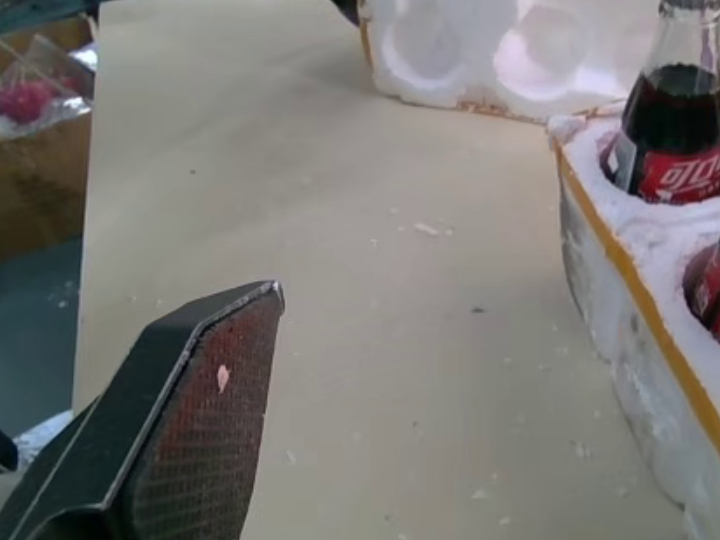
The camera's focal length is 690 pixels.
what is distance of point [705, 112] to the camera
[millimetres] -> 270
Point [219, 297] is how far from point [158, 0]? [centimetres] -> 76.1
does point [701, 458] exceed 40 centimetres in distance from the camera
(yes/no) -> no
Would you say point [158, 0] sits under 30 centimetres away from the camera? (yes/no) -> no
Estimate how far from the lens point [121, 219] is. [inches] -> 19.7
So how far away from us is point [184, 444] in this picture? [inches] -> 2.7
